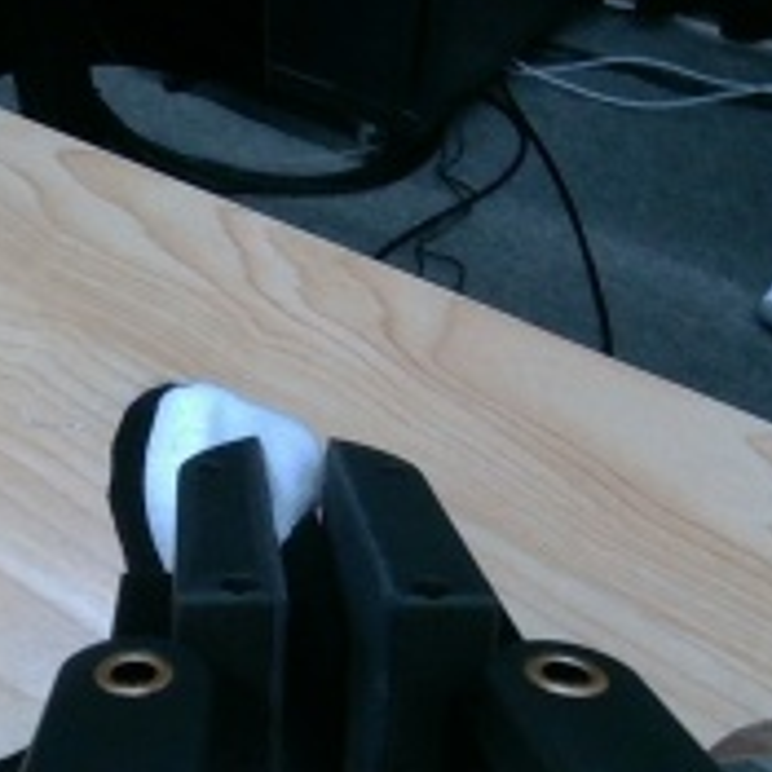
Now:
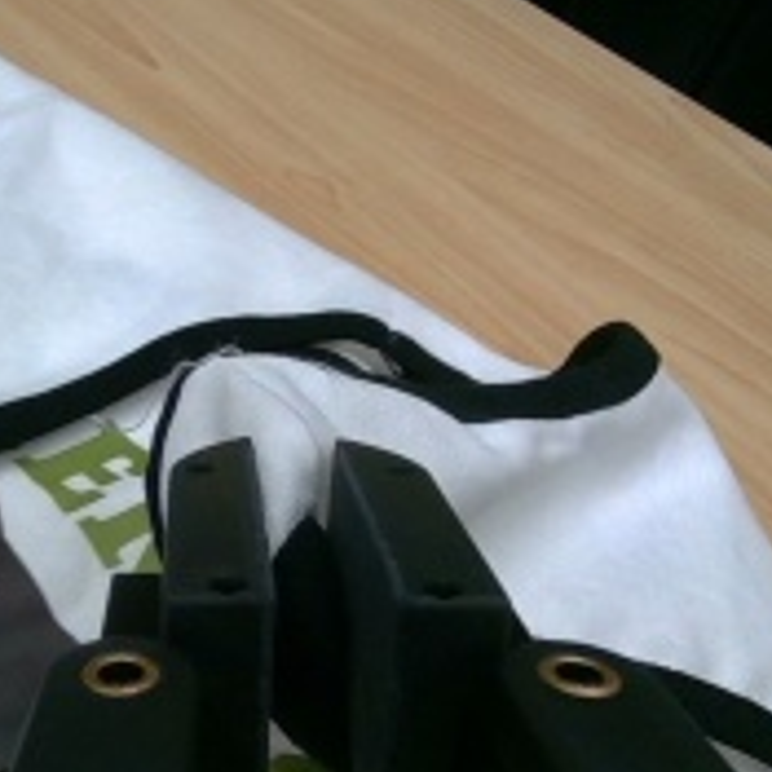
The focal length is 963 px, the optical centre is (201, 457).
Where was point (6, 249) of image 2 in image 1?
out of view
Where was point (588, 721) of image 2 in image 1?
on the gripper
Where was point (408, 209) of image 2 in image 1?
out of view
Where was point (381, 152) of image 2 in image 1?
out of view
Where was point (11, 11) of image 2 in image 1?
out of view
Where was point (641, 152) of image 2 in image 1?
out of view
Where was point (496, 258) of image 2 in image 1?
out of view
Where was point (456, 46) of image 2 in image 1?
out of view
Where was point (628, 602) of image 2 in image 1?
out of view
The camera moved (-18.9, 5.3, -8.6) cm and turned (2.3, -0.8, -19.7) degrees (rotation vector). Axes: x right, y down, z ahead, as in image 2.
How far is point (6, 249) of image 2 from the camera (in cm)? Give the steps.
In image 1: out of view, so can't triangulate
Estimated depth ≈ 21.1 cm
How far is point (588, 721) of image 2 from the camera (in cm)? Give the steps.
In image 1: it moves with the camera, so can't triangulate
Estimated depth ≈ 6.3 cm
